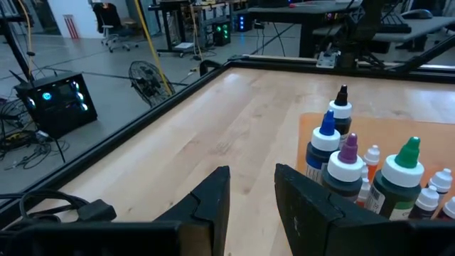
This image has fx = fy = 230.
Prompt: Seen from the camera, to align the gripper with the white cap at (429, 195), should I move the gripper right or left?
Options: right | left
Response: right

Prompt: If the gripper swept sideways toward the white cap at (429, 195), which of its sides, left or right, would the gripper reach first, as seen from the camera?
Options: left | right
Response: left

